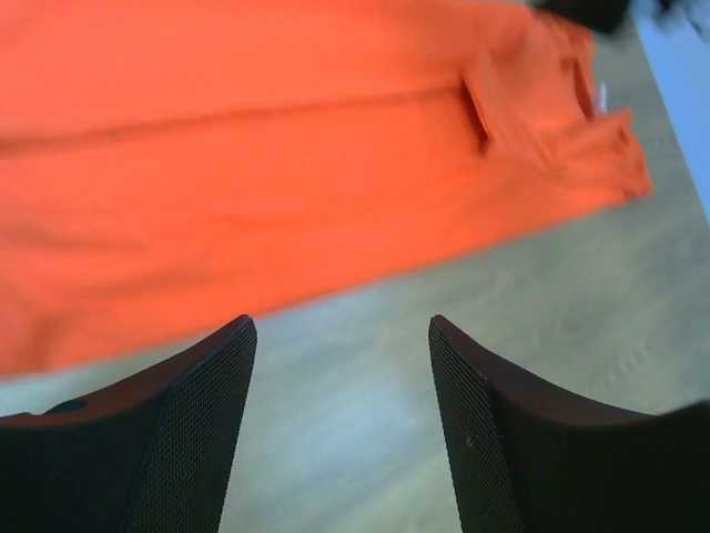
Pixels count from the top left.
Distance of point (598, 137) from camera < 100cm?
Yes.
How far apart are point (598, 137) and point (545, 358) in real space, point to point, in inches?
~9in.
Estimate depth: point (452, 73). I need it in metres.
~0.39m.
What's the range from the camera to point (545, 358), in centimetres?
~39cm.
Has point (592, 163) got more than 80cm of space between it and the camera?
No.
